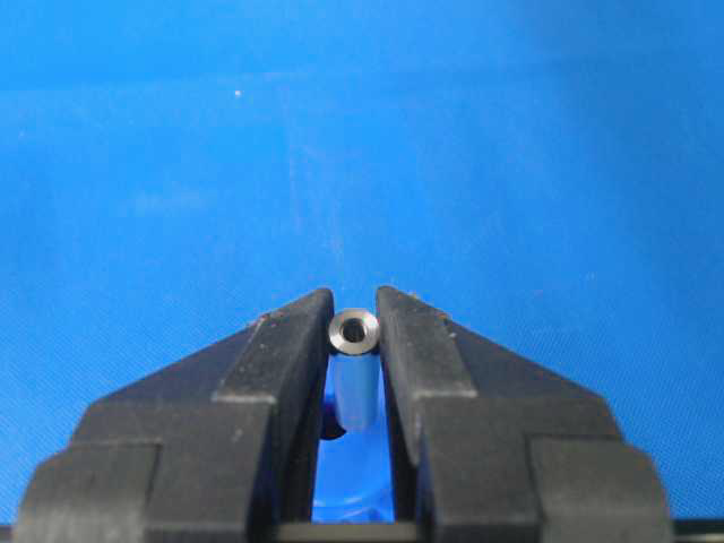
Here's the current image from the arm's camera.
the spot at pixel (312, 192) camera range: 12 inches
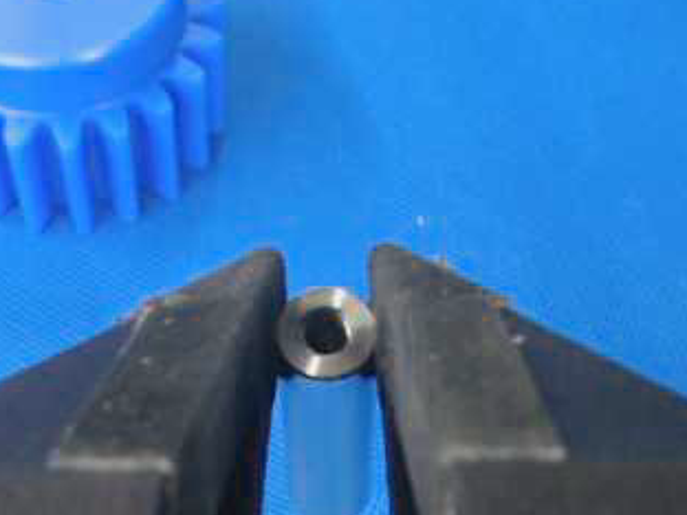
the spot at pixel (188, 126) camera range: 11 inches
